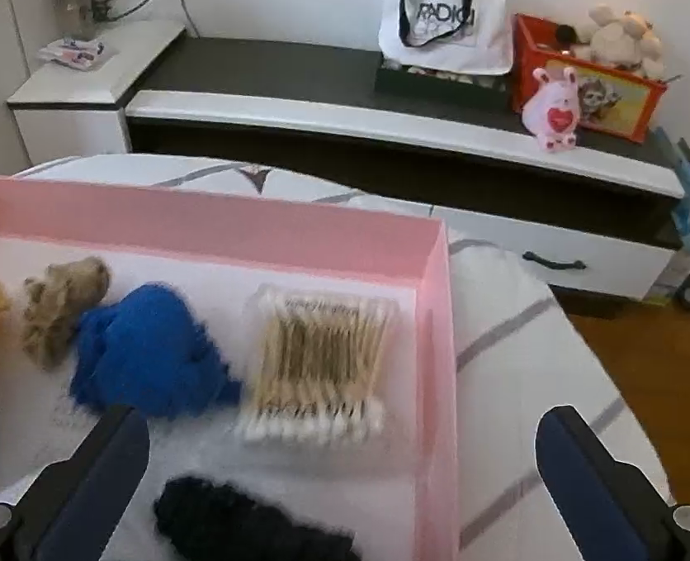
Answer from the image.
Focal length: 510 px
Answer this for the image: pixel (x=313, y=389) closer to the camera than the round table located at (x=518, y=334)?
Yes.

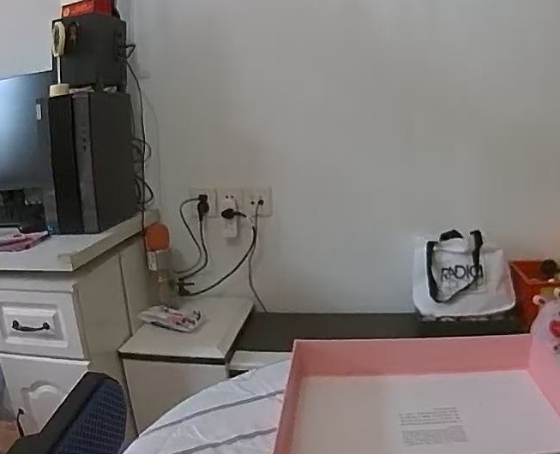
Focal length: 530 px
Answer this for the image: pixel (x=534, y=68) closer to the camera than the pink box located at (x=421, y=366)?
No.

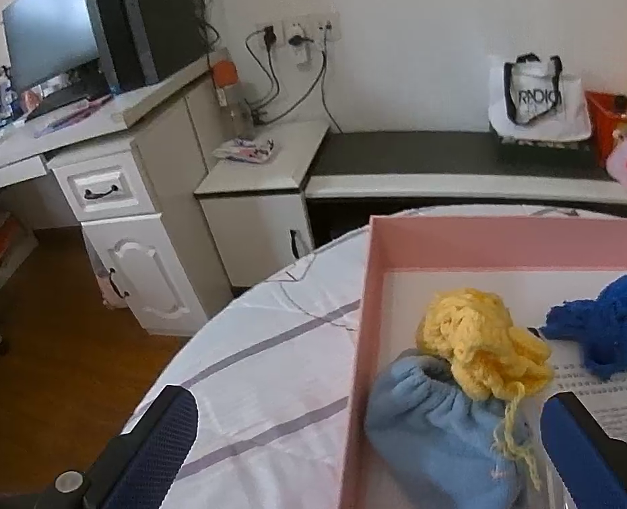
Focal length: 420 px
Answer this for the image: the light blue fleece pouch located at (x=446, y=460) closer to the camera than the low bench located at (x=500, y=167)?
Yes.

